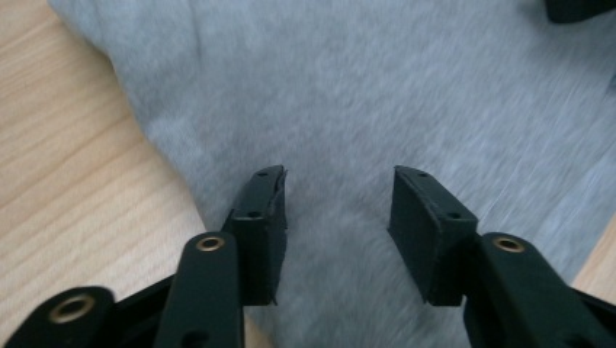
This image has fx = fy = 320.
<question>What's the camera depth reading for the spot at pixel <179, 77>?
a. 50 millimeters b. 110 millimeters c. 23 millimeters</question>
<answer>b</answer>
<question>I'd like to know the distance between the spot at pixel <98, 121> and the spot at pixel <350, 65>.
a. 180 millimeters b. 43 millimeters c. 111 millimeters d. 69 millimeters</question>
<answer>c</answer>
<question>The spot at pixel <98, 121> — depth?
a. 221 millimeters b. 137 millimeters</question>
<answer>b</answer>
